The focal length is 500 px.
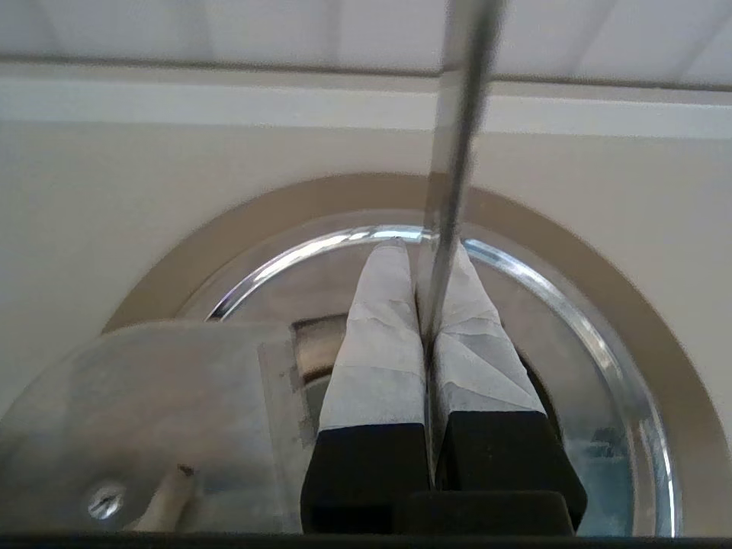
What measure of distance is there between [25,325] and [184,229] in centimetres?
9.3

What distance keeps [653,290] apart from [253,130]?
277 mm

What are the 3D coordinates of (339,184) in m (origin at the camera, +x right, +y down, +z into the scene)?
(-0.017, -0.057, 0.317)

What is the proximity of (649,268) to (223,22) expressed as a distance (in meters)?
0.31

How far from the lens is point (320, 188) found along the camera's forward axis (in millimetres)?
313

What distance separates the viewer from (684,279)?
1.018 ft

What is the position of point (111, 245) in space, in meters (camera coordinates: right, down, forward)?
(-0.142, -0.016, 0.277)

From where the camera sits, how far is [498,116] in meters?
0.35

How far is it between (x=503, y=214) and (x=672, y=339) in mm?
124

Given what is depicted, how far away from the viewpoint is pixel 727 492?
0.24 meters

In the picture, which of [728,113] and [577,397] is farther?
[728,113]

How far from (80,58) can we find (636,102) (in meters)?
0.38

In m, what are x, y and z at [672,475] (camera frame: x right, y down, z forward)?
(0.151, 0.099, 0.239)

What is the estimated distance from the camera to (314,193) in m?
0.31

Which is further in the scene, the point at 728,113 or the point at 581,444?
the point at 728,113

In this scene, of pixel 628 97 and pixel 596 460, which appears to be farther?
pixel 628 97

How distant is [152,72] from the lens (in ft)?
1.02

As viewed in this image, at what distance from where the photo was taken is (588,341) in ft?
0.91

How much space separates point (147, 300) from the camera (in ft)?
0.86

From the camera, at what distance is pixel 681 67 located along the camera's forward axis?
0.36 metres

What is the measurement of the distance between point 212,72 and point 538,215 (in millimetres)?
231
